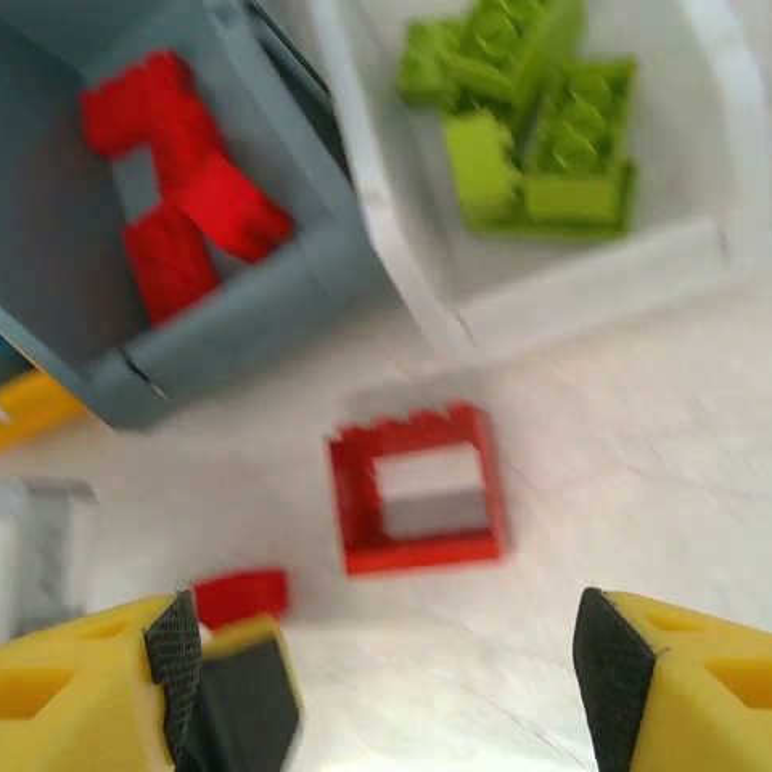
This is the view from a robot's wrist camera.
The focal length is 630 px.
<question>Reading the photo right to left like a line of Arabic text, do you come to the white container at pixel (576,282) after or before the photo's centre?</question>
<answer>before</answer>
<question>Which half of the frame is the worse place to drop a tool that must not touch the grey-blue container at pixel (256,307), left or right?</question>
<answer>left</answer>
